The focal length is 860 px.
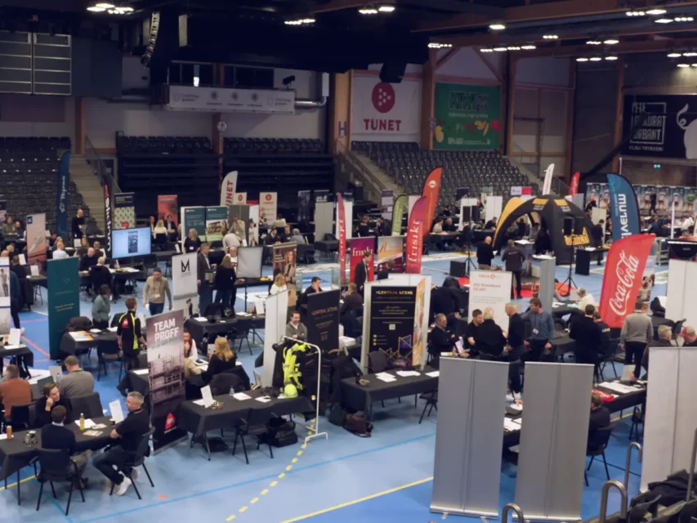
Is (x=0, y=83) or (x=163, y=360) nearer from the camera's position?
(x=163, y=360)

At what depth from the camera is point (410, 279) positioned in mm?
14071

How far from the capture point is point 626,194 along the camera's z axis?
18.3m

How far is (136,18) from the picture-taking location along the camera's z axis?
2435cm

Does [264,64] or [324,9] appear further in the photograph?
[264,64]

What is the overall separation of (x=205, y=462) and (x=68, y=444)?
197cm

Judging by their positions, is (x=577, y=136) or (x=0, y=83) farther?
(x=577, y=136)

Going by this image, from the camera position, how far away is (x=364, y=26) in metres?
26.2

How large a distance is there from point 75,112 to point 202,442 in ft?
62.1

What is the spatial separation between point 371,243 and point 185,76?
539 inches

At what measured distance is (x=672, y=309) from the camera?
1547 centimetres

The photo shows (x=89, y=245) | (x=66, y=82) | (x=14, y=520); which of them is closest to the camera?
(x=14, y=520)

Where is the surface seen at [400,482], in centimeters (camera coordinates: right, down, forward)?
(61, 257, 1001)

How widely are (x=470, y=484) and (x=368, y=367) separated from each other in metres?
3.59

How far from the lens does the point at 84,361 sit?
14.2 m

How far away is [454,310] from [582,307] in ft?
7.33

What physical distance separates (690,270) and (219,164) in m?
18.4

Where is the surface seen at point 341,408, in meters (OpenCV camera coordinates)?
(-0.10, 2.01, 11.77)

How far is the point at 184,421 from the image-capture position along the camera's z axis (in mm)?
10457

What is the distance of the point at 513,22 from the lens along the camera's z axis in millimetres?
23703

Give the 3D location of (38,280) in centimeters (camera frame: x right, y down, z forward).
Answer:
(-648, 40, 1779)

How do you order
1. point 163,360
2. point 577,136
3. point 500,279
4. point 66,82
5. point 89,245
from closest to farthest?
point 163,360 < point 500,279 < point 89,245 < point 66,82 < point 577,136

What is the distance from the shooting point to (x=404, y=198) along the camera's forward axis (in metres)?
25.7
